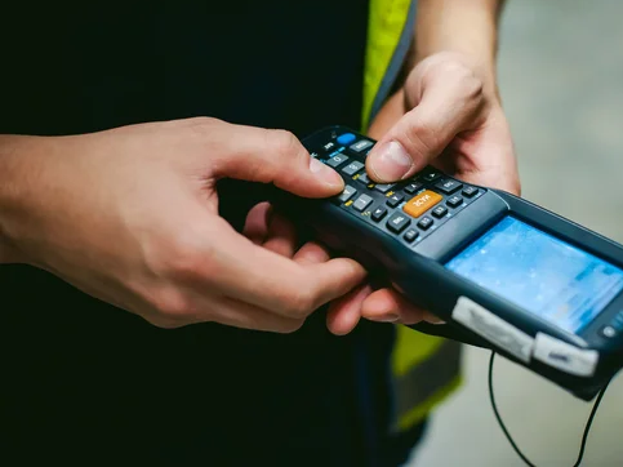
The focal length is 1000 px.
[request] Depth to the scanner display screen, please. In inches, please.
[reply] Approx. 16.1 in
